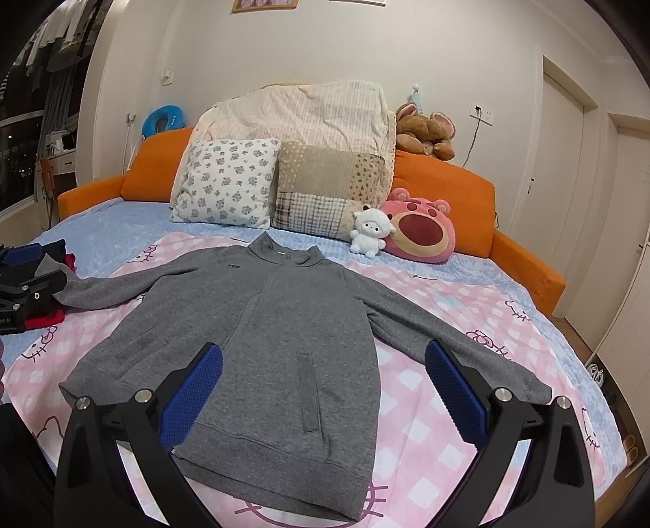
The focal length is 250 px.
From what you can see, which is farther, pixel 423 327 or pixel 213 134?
pixel 213 134

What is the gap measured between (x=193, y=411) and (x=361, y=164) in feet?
3.196

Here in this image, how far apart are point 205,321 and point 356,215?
673mm

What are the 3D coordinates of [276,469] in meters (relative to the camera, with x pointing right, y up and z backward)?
(-0.054, -0.226, -0.213)

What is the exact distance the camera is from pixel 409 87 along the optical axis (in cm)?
102.6

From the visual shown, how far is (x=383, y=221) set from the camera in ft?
2.837

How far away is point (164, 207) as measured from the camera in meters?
1.045

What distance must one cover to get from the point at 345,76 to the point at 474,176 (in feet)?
2.826

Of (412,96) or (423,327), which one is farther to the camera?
(412,96)

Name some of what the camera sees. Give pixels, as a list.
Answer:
- door (561, 171)

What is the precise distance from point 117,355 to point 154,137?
1.464 m

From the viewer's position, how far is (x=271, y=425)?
264 mm

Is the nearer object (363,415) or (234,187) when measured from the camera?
(363,415)

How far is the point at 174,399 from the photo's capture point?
0.229 feet

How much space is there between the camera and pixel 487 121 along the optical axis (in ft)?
3.510

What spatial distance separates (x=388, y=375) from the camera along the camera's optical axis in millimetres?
366

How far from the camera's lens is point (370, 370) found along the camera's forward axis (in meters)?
0.361

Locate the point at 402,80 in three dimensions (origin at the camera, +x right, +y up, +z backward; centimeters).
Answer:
(42.6, 103.1, -100.5)
